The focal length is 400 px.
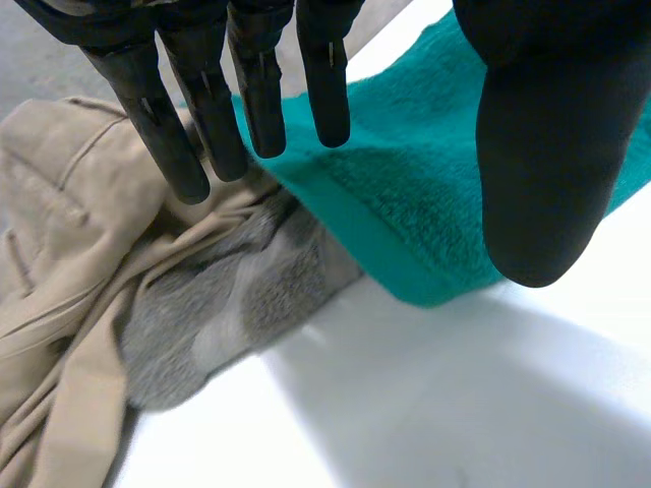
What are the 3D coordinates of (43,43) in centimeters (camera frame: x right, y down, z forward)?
(-35.4, -25.6, 49.6)

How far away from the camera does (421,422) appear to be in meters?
0.131

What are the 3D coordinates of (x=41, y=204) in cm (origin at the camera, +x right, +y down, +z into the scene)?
(-16.0, -2.4, 22.2)

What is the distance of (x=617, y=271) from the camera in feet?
0.422

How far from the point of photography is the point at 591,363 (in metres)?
0.114

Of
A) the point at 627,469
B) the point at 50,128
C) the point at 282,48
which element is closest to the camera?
the point at 627,469

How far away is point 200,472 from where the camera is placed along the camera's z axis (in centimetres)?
18.3

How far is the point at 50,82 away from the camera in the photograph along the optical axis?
50.6cm

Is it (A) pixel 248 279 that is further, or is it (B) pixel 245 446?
(A) pixel 248 279

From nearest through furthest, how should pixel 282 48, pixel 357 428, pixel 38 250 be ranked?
pixel 357 428 < pixel 38 250 < pixel 282 48

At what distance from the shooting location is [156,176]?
24.1cm

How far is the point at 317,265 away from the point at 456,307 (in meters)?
0.071

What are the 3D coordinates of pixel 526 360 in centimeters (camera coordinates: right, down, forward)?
(6.3, 3.6, 12.5)

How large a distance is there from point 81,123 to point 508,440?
0.841ft

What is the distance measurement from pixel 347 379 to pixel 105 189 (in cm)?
17.1

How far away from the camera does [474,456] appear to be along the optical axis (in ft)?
0.373

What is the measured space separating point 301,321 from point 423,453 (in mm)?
98

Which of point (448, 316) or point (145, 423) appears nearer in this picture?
point (448, 316)

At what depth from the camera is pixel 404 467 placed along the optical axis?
0.407ft

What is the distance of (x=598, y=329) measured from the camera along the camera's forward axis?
120 millimetres

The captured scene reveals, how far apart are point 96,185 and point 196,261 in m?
0.080

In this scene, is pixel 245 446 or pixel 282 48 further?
pixel 282 48

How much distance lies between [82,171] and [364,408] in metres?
0.195
